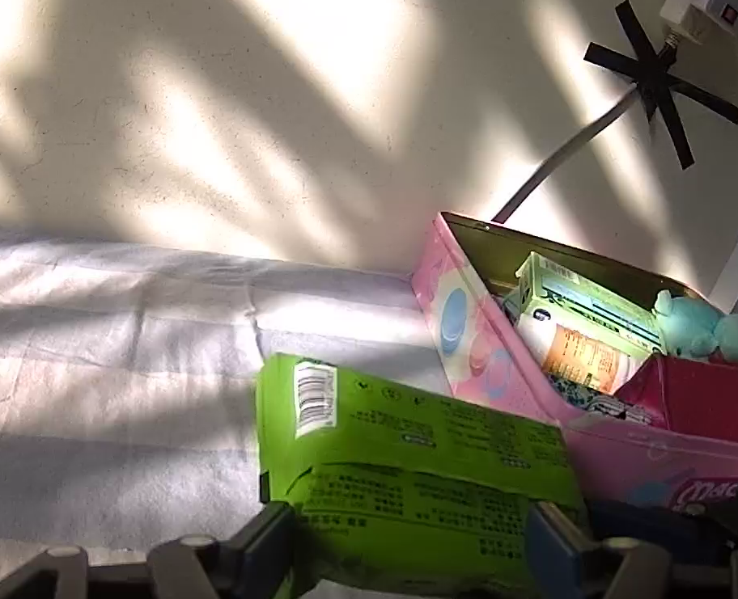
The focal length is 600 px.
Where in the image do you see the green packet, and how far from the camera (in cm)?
[417, 470], 16.2 cm

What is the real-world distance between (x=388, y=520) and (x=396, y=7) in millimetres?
404

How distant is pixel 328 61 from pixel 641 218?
379 mm

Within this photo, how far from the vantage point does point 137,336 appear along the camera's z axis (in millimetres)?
342

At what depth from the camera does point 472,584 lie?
15.1 centimetres

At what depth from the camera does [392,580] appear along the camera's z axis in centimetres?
14.5

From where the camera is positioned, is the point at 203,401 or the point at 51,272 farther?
the point at 51,272

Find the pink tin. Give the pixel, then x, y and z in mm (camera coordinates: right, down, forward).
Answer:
[668,470], at (156, 86, 277)

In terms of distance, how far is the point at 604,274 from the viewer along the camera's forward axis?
0.569 metres

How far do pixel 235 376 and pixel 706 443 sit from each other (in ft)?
0.857

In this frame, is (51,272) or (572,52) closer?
(51,272)

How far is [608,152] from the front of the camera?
55.4 cm

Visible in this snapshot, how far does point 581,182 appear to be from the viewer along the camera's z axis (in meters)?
0.565

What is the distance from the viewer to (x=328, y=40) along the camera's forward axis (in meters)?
0.434

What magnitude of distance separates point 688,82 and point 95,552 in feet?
2.064

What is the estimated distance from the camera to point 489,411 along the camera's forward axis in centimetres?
19.8

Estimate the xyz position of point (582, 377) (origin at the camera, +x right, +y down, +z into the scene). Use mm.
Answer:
(139, 49, 374)

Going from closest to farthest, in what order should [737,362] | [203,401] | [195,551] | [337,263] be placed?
[195,551]
[203,401]
[737,362]
[337,263]

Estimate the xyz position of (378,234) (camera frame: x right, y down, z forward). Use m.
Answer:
(0.008, -0.058, 0.535)

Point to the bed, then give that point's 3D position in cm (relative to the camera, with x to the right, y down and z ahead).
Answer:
(21,373), at (-18.5, 3.3, 28.1)
